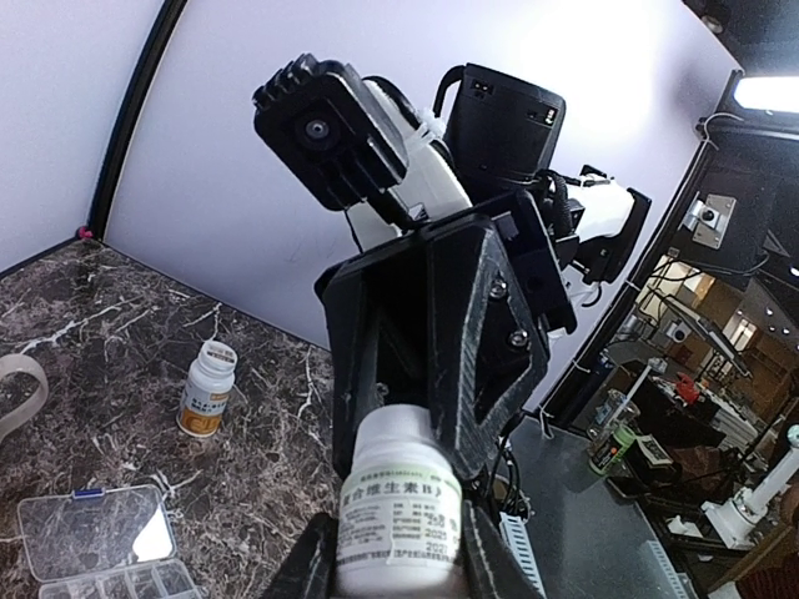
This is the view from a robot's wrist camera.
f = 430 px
The arm nudges the mug directly toward the bottle at (397, 548). In which image direction does the mug move, left or right?
right

After turning the image 90 degrees counterclockwise, is the bottle at (397, 548) below or above the mug?
above

Compared with the mug, does the bottle at (397, 548) need the focus ring turned more toward infinity?
no

